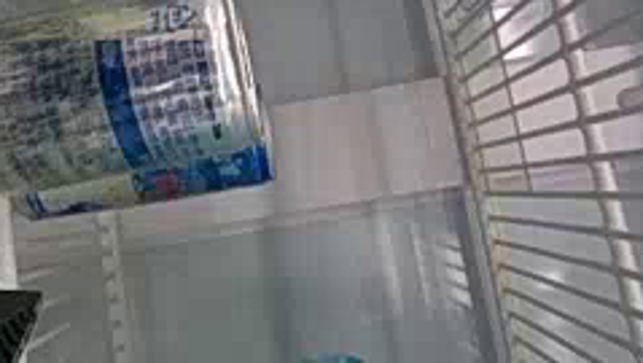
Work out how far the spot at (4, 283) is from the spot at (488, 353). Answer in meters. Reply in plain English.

The distance is about 0.349 m.

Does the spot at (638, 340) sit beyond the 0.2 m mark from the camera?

yes

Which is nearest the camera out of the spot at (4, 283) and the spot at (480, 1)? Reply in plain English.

The spot at (4, 283), I think.

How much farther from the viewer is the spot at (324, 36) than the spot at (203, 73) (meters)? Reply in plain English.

I'd say 0.315 m.

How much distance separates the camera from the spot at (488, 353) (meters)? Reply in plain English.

The camera is 0.469 m from the spot at (488, 353).

